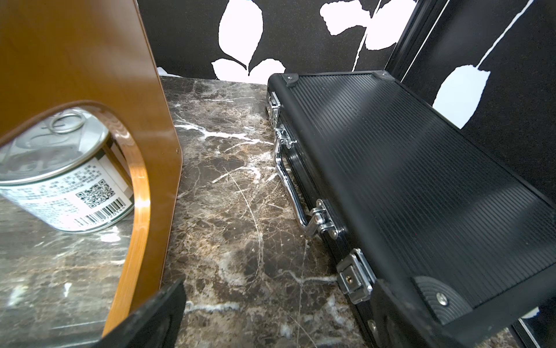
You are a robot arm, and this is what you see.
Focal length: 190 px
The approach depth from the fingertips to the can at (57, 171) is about 41 mm.
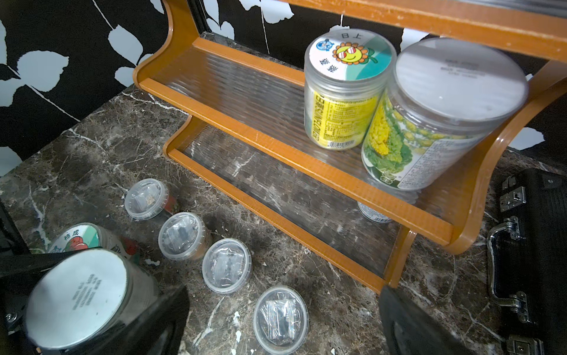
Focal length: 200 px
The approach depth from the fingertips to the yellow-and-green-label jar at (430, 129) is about 81 mm.
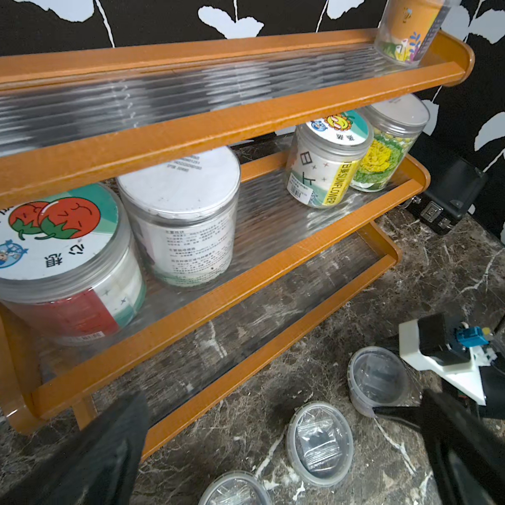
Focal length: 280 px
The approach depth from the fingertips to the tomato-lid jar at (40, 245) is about 80 mm.
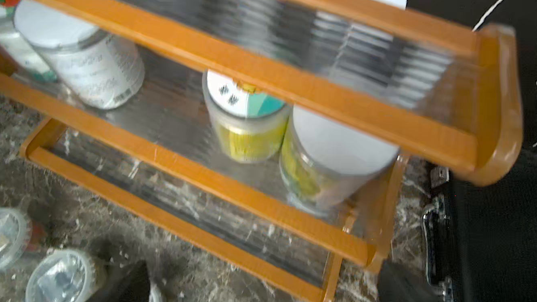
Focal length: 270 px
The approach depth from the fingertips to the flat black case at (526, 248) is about 184 mm.
